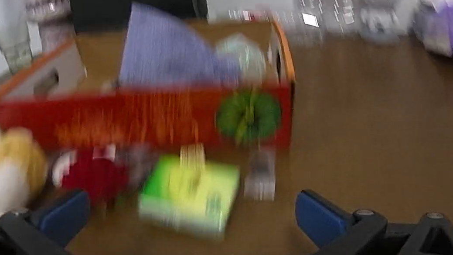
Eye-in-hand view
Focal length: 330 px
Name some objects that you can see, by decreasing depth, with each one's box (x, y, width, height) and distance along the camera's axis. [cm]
- purple cloth: [119, 3, 122, 84]; 32.9 cm
- red plush toy: [61, 148, 68, 58]; 26.0 cm
- green box: [139, 155, 100, 83]; 22.8 cm

